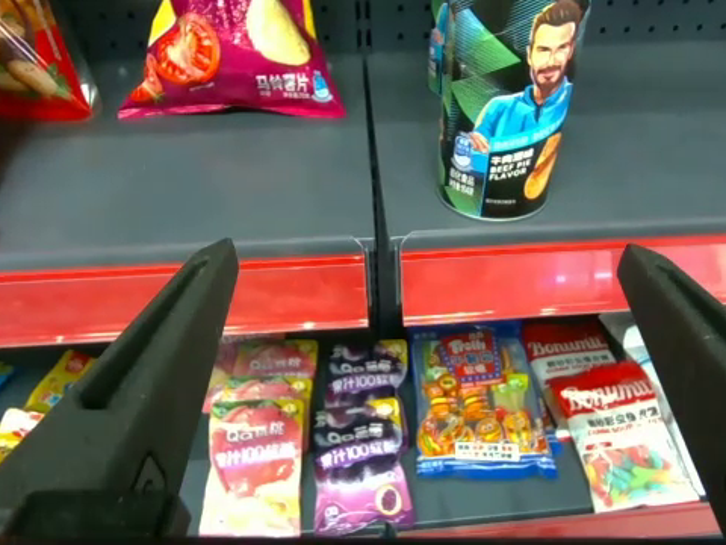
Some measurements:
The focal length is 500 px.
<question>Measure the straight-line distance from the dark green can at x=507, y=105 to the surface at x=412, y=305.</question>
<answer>109 millimetres.</answer>
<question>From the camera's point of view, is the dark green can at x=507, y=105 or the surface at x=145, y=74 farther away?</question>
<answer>The surface at x=145, y=74.</answer>
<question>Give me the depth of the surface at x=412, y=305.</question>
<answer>262 millimetres.</answer>
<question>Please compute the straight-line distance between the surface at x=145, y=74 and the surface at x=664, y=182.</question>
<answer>370 millimetres.</answer>
